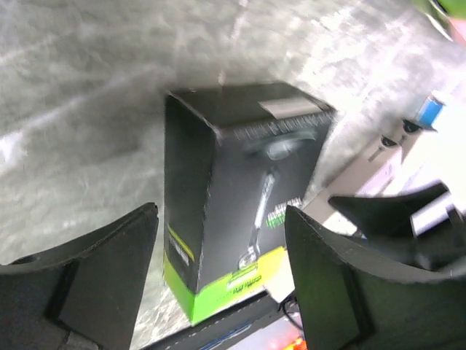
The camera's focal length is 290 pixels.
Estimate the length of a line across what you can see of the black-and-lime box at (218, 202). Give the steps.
True span ≈ 10.6 cm
Opposite edges: (165, 202), (301, 203)
Apparent span = sqrt((301 - 165)^2 + (203 - 202)^2) = 136 px
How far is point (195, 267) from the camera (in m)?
0.197
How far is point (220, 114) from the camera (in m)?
0.151
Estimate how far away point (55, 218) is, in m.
0.170
